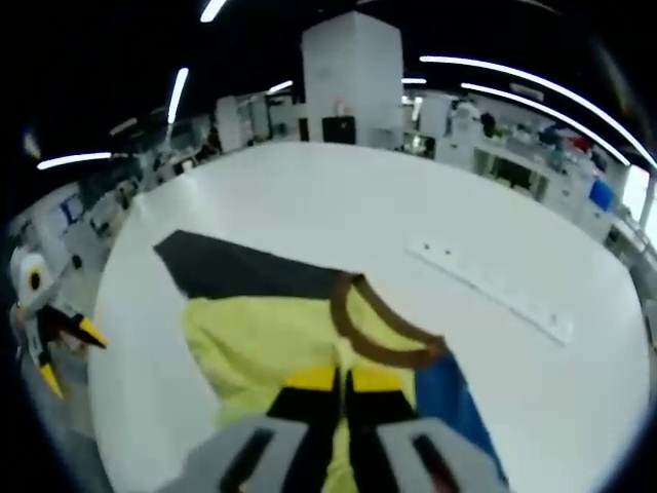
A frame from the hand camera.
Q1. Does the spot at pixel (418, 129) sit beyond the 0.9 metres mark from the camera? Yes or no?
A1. Yes

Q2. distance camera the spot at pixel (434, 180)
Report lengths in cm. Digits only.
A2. 56.8

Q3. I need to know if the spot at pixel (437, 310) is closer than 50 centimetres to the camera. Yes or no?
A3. Yes

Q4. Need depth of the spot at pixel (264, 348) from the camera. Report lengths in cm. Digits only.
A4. 19.1

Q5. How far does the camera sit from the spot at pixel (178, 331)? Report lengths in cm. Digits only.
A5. 21.4

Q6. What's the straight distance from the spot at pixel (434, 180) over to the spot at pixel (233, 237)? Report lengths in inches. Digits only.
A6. 22.3

